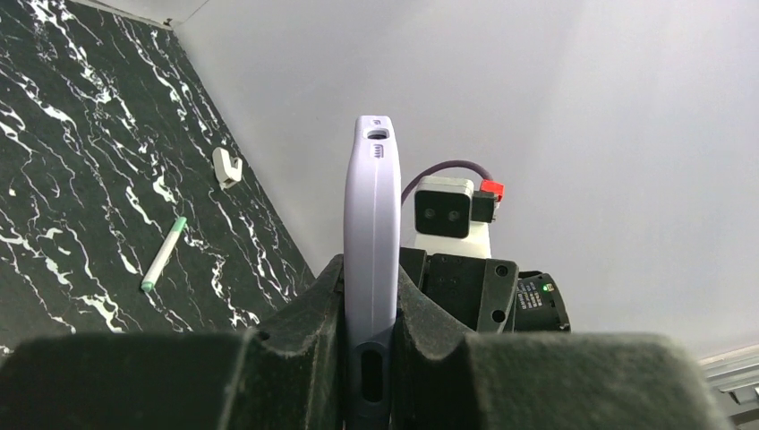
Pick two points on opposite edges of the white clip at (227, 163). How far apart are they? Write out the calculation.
Actual size ≈ 6.3 cm
Opposite edges: (225, 150), (232, 186)
Size in the image = sqrt((232 - 225)^2 + (186 - 150)^2) = 37 px
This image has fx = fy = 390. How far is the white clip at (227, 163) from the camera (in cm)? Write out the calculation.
Depth = focal length * actual size / size in the image = 390 * 6.3 / 37 = 66.4 cm
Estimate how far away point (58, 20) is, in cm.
49.1
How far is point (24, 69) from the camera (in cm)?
42.0
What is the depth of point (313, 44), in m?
0.70
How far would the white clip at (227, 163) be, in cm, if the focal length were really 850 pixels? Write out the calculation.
Depth = focal length * actual size / size in the image = 850 * 6.3 / 37 = 144.7 cm
